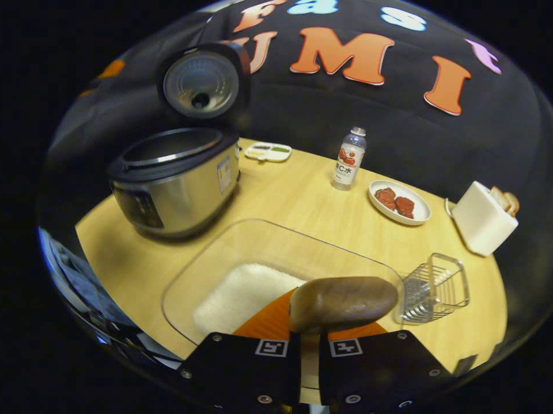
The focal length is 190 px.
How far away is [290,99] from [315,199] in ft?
1.669

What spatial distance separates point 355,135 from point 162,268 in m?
0.534

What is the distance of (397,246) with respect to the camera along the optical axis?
32.1cm

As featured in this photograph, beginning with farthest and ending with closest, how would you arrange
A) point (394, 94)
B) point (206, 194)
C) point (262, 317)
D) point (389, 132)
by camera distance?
point (389, 132), point (394, 94), point (206, 194), point (262, 317)

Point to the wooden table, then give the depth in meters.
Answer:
(306, 201), 0.446 meters

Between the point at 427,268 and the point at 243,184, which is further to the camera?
the point at 243,184

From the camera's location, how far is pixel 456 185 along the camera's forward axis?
0.469 m

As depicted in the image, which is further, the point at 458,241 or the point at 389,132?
the point at 389,132

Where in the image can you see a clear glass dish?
(260, 244)

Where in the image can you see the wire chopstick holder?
(436,287)

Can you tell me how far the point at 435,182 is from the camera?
20.62 inches

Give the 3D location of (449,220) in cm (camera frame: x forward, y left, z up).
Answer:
(39.7, -54.7, -4.7)

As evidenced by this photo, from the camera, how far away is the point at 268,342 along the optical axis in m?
0.063

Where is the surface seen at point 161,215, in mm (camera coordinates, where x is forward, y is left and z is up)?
(250, 184, -14)

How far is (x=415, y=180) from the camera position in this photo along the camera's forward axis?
57.4 cm

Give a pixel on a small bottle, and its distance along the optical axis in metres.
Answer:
[348,157], 0.428 metres

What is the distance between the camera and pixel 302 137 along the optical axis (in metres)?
0.725

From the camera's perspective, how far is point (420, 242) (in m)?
0.325

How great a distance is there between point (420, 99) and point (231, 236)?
744 millimetres

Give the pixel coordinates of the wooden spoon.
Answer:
(343, 303)

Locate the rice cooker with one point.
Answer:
[174, 181]

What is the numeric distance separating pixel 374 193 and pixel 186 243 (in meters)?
0.492

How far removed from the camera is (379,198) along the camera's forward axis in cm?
44.2
